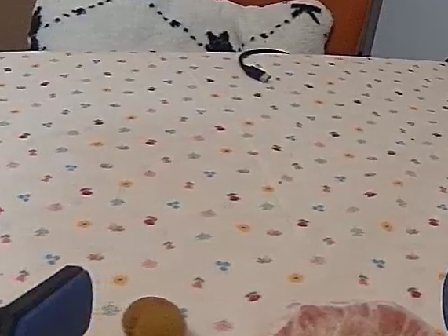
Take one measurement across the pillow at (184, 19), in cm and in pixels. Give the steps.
Actual size ≈ 47.6 cm
Edge pixels: (33, 13), (331, 25)
Apparent size = √((331 − 33)² + (25 − 13)²) = 298 px
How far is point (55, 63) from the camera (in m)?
0.493
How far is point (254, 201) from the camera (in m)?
0.360
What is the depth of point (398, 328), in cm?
25.2
